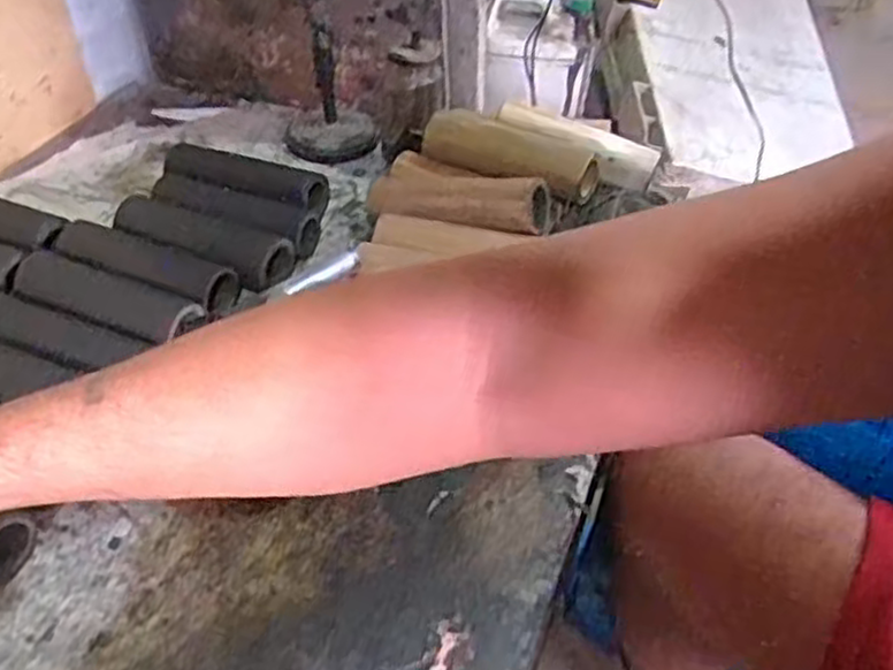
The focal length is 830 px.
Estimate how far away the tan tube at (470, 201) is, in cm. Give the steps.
Opposite edges: (366, 201), (550, 209)
Physical size ≈ 17.6 cm
Size in pixels = √((550 − 366)² + (209 − 201)²) = 184 px
Distance = focal length × physical size ÷ size in pixels = 830 × 17.6 ÷ 184 = 79.4 cm
